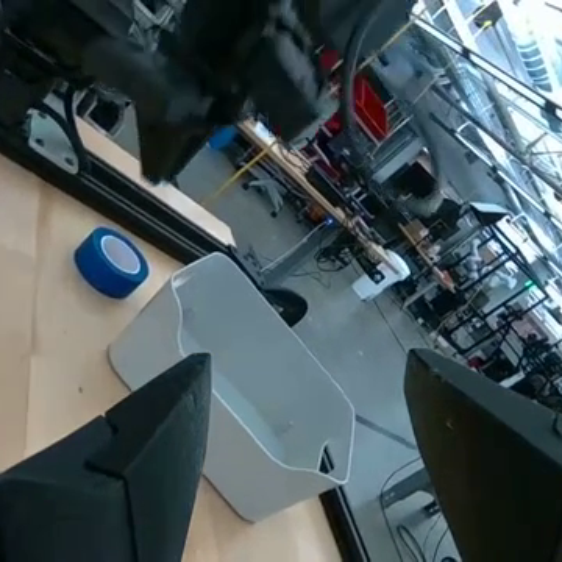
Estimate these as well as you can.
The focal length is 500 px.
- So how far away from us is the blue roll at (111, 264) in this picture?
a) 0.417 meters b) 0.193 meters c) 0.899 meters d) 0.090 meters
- a) 0.417 meters
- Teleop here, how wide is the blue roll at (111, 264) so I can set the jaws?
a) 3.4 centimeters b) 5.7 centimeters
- b) 5.7 centimeters
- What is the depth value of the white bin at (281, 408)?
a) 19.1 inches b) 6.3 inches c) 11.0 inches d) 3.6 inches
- a) 19.1 inches
